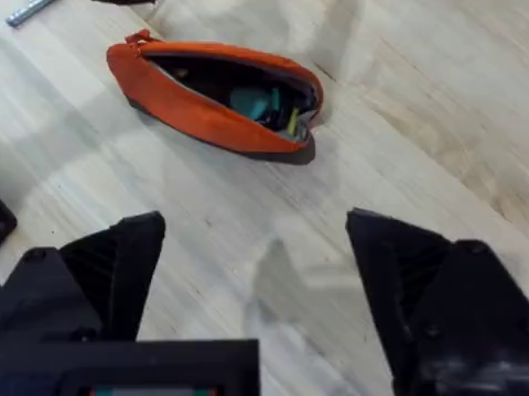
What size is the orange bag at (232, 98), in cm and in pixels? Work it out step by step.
True span ≈ 22.2 cm
Edges: (112, 71), (313, 117)
Apparent span = √((313 − 112)² + (117 − 71)²) = 206 px
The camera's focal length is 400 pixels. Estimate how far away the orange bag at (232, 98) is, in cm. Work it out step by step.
Distance = focal length × true span / apparent span = 400 × 22.2 / 206 = 43.1 cm
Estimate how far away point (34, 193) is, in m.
0.50
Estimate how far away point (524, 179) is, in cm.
39.3
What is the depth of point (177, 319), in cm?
44.8
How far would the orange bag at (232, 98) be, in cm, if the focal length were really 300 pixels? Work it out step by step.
Distance = focal length × true span / apparent span = 300 × 22.2 / 206 = 32.3 cm
